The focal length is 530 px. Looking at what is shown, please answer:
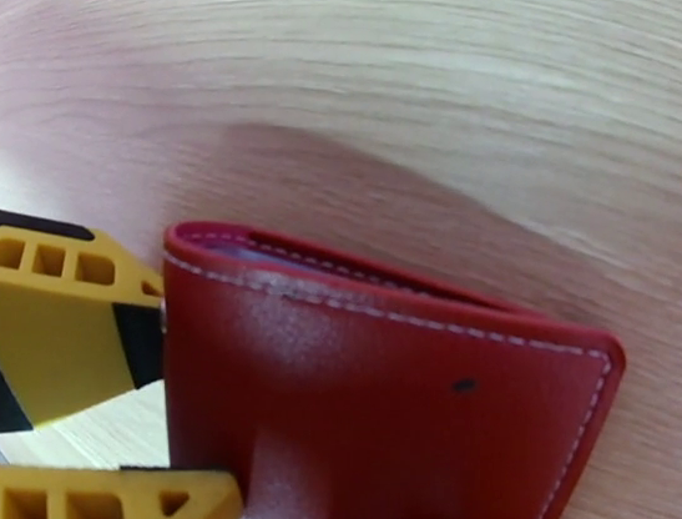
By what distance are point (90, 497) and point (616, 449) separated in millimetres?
89

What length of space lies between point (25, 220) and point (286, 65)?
73 millimetres

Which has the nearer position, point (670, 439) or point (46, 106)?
point (670, 439)

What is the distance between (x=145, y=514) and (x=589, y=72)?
9.6 centimetres

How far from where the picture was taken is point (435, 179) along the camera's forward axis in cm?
8.4

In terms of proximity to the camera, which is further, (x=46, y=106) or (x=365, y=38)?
(x=46, y=106)

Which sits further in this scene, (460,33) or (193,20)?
(193,20)

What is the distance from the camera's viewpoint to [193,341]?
0.088m

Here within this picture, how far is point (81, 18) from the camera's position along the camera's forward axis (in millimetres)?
128

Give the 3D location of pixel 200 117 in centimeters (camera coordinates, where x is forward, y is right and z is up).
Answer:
(10.9, -3.1, 3.1)

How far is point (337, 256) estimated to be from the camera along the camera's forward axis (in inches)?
3.58

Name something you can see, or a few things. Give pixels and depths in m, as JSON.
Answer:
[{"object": "card holder", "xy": [372, 384], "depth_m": 0.077}]

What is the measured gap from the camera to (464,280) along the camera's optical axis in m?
0.085

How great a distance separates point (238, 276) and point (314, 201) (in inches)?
0.97

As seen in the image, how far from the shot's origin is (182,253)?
8.4 cm

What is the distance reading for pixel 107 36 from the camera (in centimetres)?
12.2

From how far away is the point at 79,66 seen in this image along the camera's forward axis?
0.435 feet

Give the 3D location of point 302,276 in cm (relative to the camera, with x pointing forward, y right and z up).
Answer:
(7.8, -0.6, -0.2)
